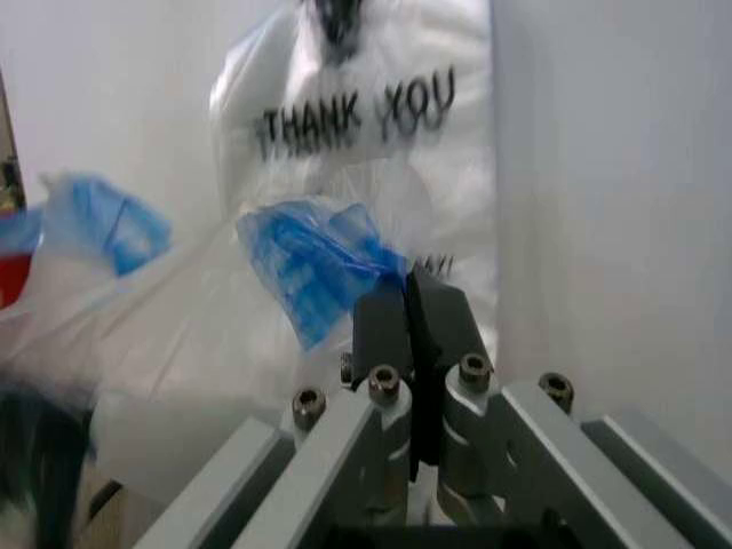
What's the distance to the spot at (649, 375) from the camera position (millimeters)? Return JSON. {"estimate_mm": 376}
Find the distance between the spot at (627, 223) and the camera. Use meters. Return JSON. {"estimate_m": 0.363}
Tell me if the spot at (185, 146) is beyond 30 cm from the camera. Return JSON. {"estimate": true}
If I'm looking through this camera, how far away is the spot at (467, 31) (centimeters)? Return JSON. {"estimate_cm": 36.0}
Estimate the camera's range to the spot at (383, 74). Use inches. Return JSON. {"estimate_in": 16.1}
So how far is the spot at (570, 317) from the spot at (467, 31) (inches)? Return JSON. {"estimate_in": 9.7}
